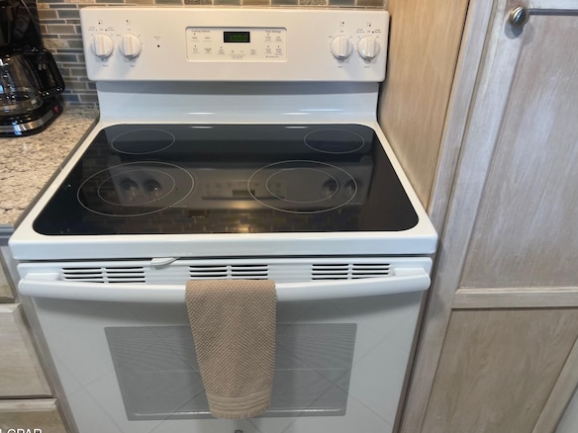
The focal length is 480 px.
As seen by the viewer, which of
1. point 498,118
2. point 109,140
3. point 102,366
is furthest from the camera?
point 109,140

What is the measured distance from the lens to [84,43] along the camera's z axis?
3.67 ft

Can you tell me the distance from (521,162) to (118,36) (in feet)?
2.99

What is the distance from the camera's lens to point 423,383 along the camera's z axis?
1.09 metres

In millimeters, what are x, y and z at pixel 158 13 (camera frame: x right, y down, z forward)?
(-301, -471, 1101)

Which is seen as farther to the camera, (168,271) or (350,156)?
(350,156)

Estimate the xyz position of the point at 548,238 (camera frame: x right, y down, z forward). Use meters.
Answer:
(0.48, 0.04, 0.90)

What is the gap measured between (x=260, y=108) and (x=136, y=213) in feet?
1.69

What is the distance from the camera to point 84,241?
77 cm

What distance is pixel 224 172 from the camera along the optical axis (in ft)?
3.35

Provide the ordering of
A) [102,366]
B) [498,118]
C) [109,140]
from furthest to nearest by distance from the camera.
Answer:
[109,140] > [102,366] > [498,118]

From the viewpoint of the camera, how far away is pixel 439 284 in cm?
95

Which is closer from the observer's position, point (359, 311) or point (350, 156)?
point (359, 311)

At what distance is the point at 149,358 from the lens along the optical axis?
93cm

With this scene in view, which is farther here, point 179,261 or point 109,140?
point 109,140

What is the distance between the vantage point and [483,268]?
93cm

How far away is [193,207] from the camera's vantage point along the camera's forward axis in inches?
35.2

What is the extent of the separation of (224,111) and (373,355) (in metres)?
0.71

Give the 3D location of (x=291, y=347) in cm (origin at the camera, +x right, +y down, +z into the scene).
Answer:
(0, 25, 93)

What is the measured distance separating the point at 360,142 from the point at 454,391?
623 millimetres

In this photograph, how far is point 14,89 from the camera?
1.12 metres

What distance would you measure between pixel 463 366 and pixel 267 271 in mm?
541

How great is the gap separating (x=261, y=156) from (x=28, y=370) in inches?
26.4
